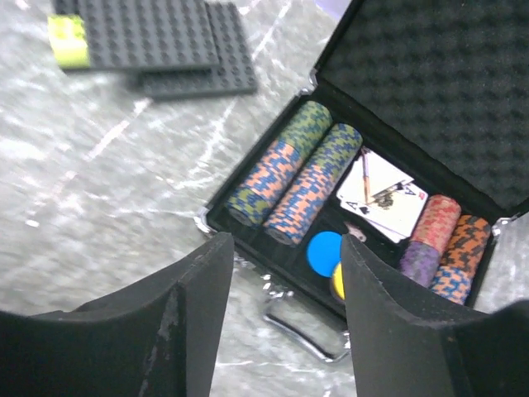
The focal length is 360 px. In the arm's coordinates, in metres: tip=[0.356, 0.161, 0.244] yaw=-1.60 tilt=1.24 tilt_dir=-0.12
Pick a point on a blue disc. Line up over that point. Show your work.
Blue disc: pixel (325, 243)
Going straight down, the gripper lands at: (237, 294)
Error right in the image ≈ 0.091 m
Error up in the image ≈ 0.056 m
Image right, in the arm's axes = (cos(yaw), sin(yaw)) = (cos(-1.60), sin(-1.60)) = (-0.029, -1.000)
Image up, in the arm's axes = (-sin(yaw), cos(yaw)) = (1.000, -0.029)
Move = error right × image right + error up × image up = 0.091 × (-0.029, -1.000) + 0.056 × (1.000, -0.029) = (0.053, -0.093) m
Target = tip + move = (0.356, 0.161) + (0.053, -0.093) = (0.409, 0.068) m
Length of the move = √(0.053² + (-0.093)²) = 0.107 m
Already lined up (within 0.02 m)? 0.107 ≥ 0.02, so no
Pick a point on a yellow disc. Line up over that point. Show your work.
Yellow disc: pixel (67, 33)
Going straight down, the gripper lands at: (237, 294)
Error right in the image ≈ -0.197 m
Error up in the image ≈ 0.256 m
Image right, in the arm's axes = (cos(yaw), sin(yaw)) = (cos(-1.60), sin(-1.60)) = (-0.029, -1.000)
Image up, in the arm's axes = (-sin(yaw), cos(yaw)) = (1.000, -0.029)
Move = error right × image right + error up × image up = -0.197 × (-0.029, -1.000) + 0.256 × (1.000, -0.029) = (0.262, 0.190) m
Target = tip + move = (0.356, 0.161) + (0.262, 0.190) = (0.618, 0.351) m
Length of the move = √(0.262² + 0.190²) = 0.324 m
Already lined up (within 0.02 m)? 0.324 ≥ 0.02, so no
